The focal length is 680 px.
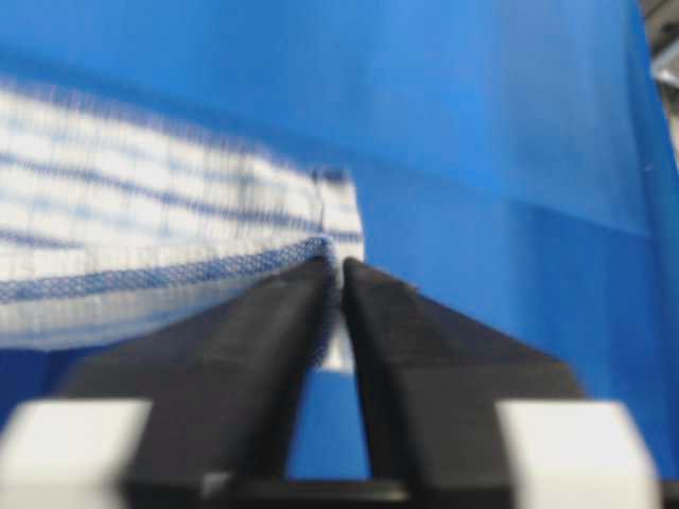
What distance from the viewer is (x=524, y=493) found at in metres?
0.083

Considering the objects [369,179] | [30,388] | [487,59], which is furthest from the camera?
[487,59]

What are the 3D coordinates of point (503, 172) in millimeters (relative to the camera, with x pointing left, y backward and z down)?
(-81, -312, -36)

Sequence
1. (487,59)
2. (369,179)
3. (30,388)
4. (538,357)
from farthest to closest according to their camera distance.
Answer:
(487,59), (369,179), (30,388), (538,357)

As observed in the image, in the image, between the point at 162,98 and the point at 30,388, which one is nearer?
the point at 30,388

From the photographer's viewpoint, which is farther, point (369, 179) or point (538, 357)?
point (369, 179)

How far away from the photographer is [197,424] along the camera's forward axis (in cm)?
8.9

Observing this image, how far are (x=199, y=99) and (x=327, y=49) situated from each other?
0.070 m

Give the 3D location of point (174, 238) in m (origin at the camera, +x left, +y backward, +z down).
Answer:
(0.051, -0.225, -0.004)

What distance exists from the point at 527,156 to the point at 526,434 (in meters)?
0.256

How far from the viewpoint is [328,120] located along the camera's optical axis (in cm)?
28.0

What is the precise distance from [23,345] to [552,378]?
0.499ft

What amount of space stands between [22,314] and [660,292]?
281mm

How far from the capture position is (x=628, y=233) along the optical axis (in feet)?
1.089

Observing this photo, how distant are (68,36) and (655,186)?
0.291 metres

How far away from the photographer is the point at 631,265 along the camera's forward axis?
0.323m

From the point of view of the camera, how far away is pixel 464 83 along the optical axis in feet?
1.073

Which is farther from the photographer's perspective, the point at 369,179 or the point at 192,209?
the point at 369,179

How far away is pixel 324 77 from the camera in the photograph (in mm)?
290

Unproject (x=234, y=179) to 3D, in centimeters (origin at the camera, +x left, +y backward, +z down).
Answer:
(3.4, -24.6, -2.6)

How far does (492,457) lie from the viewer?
0.088m

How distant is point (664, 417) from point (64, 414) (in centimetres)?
27.8

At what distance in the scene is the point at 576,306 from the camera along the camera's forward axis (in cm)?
29.6
